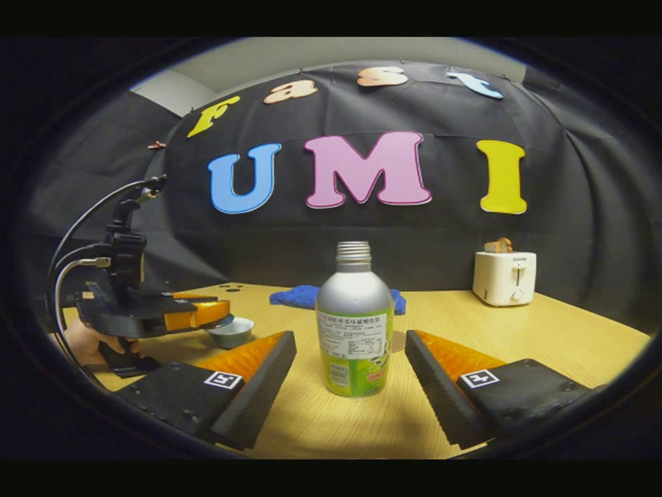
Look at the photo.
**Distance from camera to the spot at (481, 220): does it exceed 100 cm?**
No.

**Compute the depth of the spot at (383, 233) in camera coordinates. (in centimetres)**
I'd say 62.6 cm.

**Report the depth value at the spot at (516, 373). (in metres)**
Estimated at 0.056 m.

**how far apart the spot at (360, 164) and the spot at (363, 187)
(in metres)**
That's roughly 0.080 m.

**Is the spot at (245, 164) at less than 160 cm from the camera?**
Yes.

